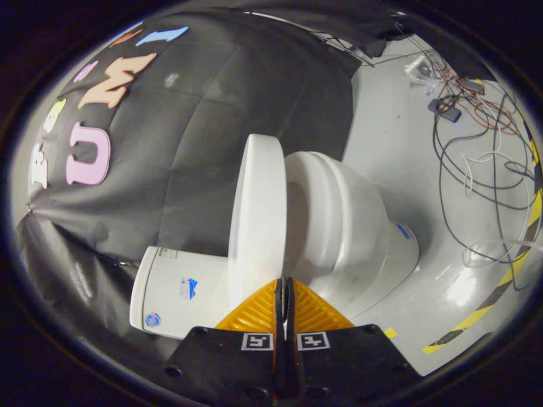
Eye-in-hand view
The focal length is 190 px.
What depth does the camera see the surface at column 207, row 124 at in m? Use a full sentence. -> The surface at column 207, row 124 is at a depth of 0.578 meters.
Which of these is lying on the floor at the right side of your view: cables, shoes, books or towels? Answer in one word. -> Cables
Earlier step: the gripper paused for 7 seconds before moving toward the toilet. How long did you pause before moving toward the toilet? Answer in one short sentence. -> I paused for 7 seconds.
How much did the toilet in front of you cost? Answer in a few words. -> Can't tell from the photo.
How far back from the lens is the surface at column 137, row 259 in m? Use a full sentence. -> The surface at column 137, row 259 lies at roughly 0.658 meters from the camera.
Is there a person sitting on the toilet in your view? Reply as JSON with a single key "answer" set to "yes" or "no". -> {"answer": "no"}
